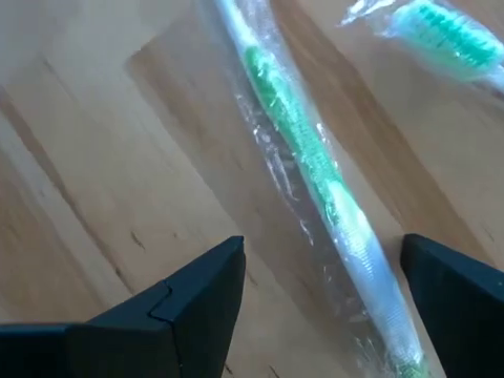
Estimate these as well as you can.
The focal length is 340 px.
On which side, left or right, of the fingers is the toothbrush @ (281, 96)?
left
